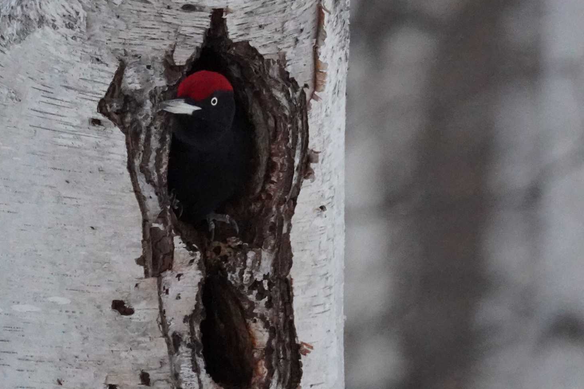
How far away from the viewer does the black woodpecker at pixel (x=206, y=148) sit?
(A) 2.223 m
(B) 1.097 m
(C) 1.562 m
(C) 1.562 m
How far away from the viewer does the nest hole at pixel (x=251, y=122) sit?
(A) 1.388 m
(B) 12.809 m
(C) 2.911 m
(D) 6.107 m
(A) 1.388 m
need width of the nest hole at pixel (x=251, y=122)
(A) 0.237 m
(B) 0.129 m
(B) 0.129 m
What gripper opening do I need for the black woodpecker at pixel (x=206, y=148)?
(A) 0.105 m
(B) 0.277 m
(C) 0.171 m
(A) 0.105 m
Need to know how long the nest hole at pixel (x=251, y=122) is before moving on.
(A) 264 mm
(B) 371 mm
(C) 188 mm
(A) 264 mm
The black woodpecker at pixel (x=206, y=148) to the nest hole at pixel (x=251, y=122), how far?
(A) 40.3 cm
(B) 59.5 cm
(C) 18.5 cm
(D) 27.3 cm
(C) 18.5 cm
